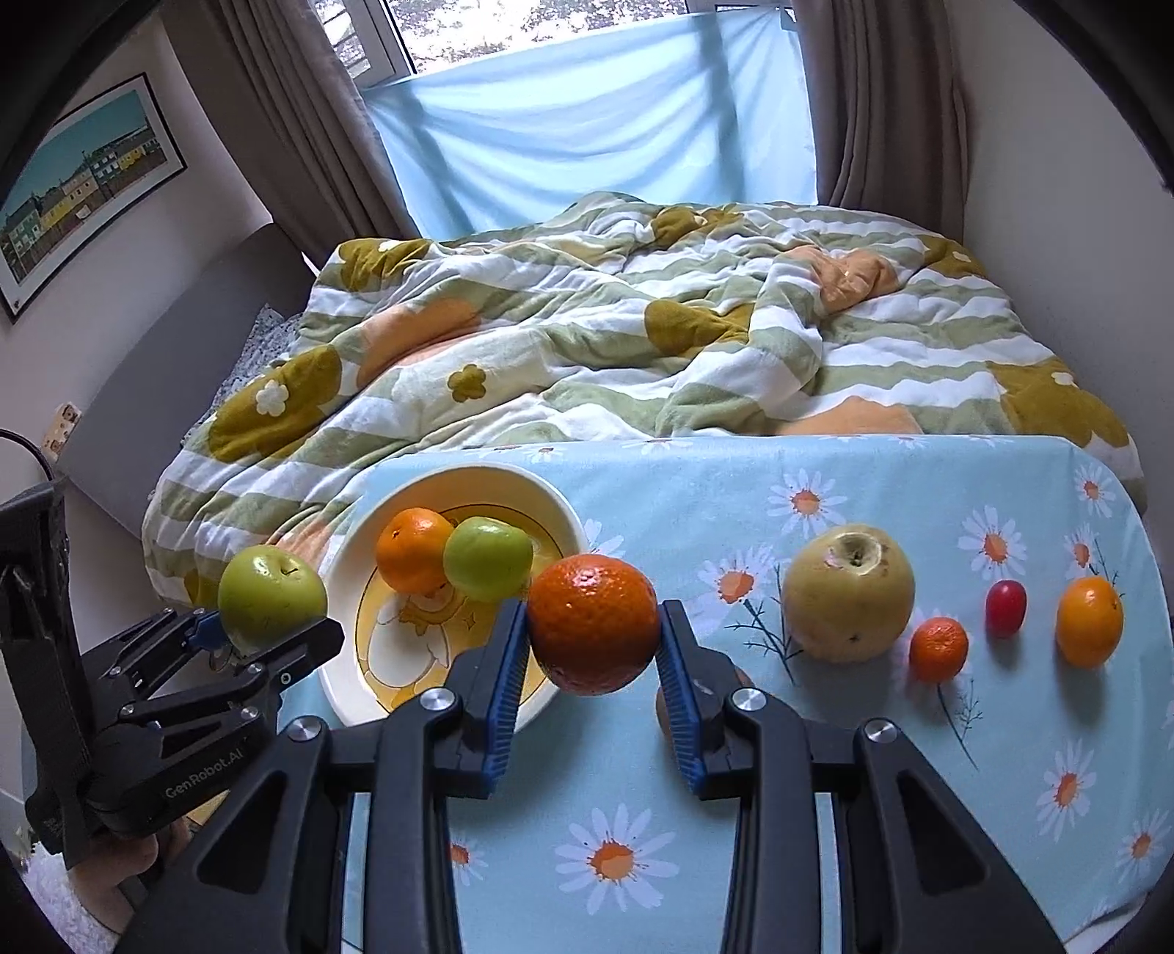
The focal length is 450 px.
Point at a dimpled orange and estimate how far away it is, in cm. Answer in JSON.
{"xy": [593, 624], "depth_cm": 10.0}
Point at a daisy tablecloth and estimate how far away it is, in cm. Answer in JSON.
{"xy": [697, 847], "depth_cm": 17.2}
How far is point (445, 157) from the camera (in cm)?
108.6
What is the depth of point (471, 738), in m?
0.072
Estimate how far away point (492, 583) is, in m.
0.247
